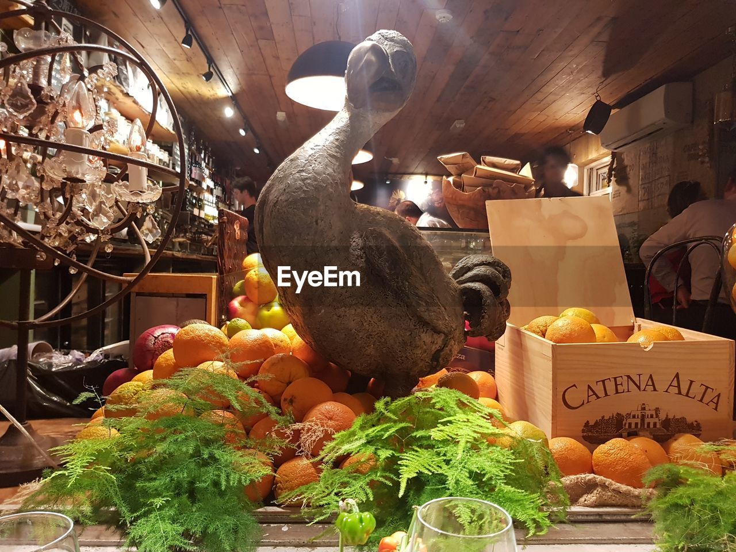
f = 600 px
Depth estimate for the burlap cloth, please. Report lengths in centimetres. 88.6cm
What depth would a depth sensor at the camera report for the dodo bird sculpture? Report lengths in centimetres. 96.2cm
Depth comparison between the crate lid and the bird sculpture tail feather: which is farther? the crate lid
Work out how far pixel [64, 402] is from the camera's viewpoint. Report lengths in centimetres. 129.2cm
